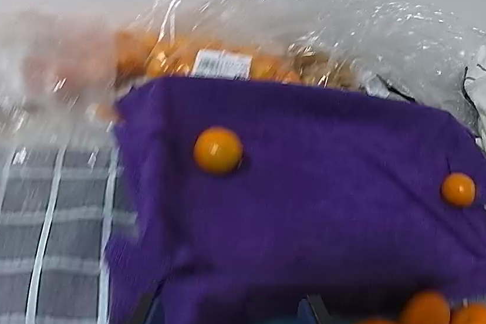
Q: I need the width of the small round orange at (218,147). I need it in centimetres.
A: 3.5
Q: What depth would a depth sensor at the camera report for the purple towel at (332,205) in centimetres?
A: 27.0
